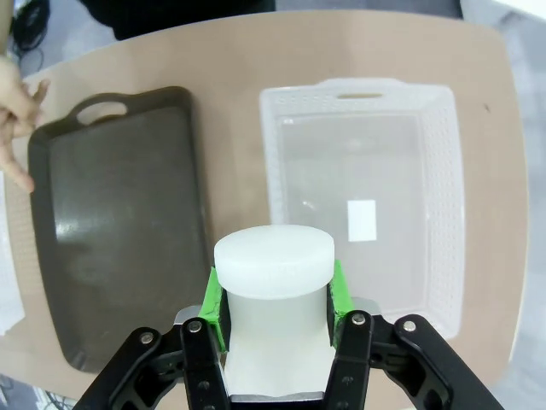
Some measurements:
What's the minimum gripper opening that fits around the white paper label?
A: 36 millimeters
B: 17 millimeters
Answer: A
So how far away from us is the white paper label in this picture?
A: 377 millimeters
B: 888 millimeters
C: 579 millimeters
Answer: A
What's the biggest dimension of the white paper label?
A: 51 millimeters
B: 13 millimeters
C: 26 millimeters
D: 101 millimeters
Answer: A
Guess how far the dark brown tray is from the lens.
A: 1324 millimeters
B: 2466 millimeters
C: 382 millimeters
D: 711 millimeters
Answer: C
